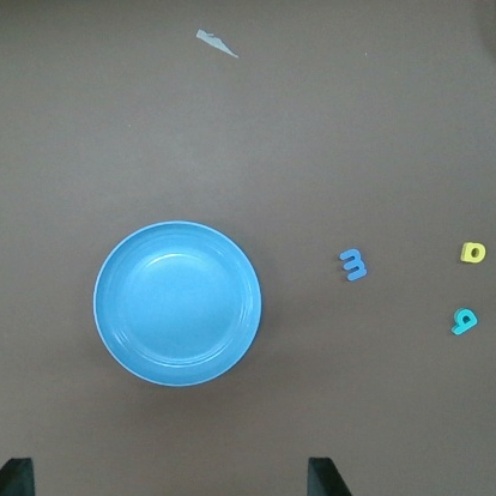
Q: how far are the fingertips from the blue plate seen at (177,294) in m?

0.405 m

